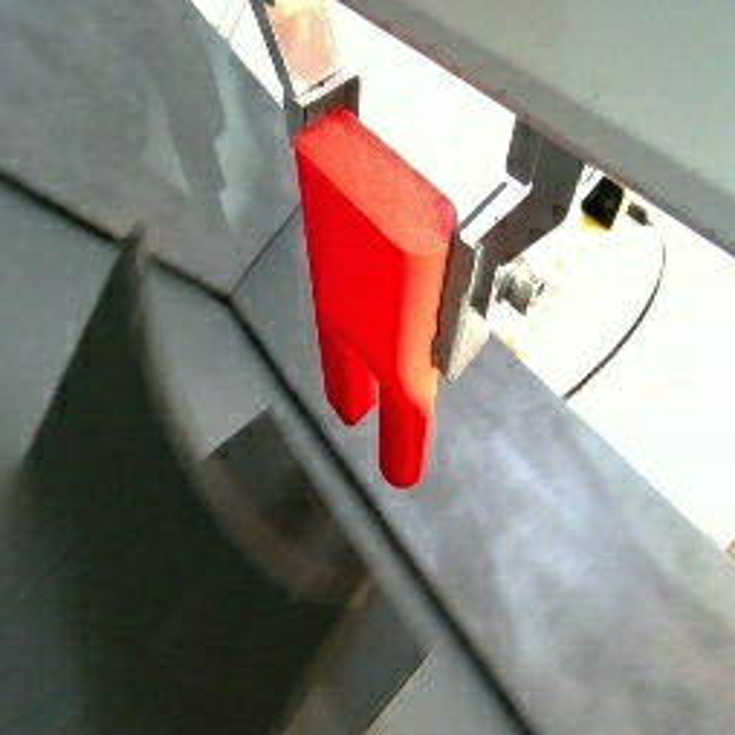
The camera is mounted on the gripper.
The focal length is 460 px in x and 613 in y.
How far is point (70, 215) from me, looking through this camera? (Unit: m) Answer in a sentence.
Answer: Point (70, 215) appears at a camera distance of 0.325 m.
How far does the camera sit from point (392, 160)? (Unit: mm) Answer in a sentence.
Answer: From the lens, point (392, 160) is about 121 mm away.
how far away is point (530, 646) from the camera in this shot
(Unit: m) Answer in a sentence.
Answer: Seen from the camera, point (530, 646) lies at a depth of 0.290 m.
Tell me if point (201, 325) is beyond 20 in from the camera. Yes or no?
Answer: no
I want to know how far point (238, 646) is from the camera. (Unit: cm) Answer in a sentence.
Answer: Point (238, 646) is at a depth of 10.0 cm.
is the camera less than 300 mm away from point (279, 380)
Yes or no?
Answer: no
